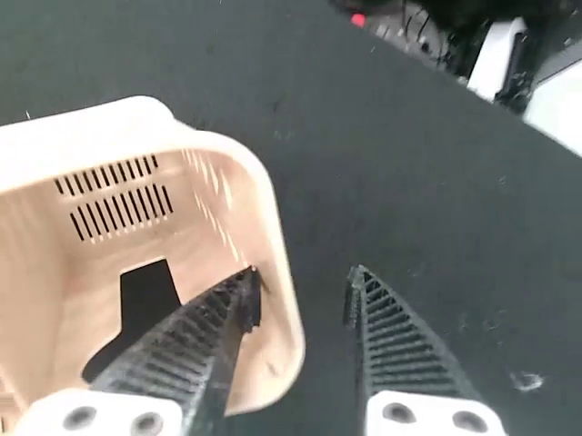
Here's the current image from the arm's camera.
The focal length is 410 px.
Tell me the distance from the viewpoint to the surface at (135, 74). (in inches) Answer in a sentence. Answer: It's roughly 9.8 inches from the lens.
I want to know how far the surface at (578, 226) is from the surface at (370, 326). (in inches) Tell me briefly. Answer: Roughly 10.7 inches.
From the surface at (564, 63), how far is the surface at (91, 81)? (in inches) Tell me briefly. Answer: ~24.7 inches
